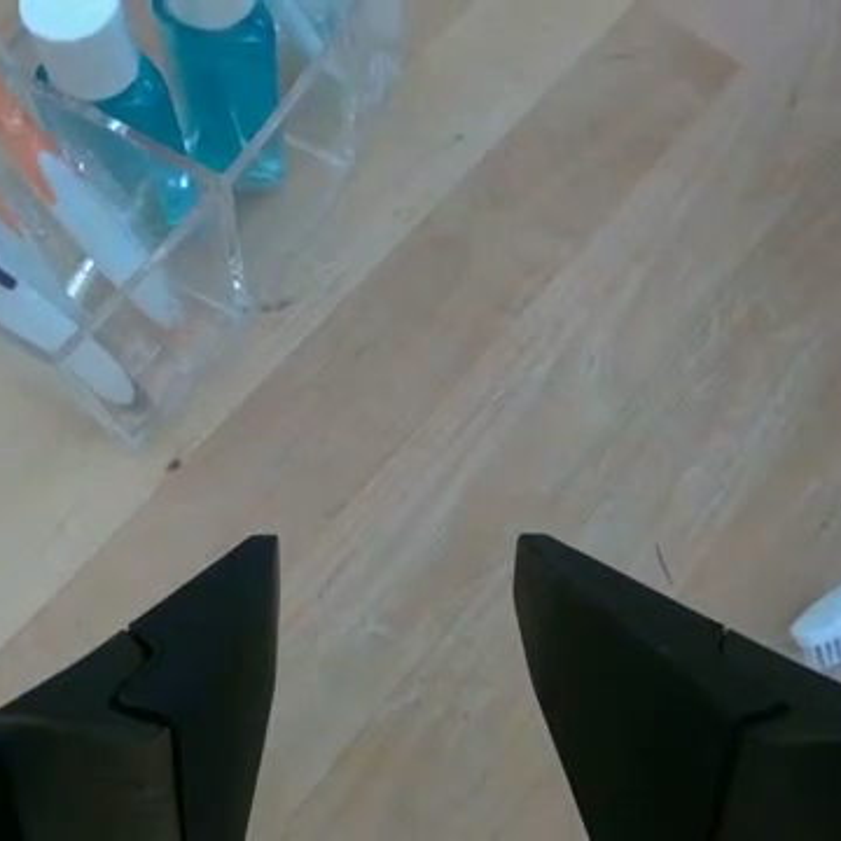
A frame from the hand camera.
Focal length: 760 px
Prompt: would sliding the gripper to the right take it further from the white cap at column 92, row 59? True or false?
Response: true

Prompt: Does 7.3 cm of forward motion undershoot the white cap at column 92, row 59, in terms of where the gripper's fingertips end up? True or false?
Response: true

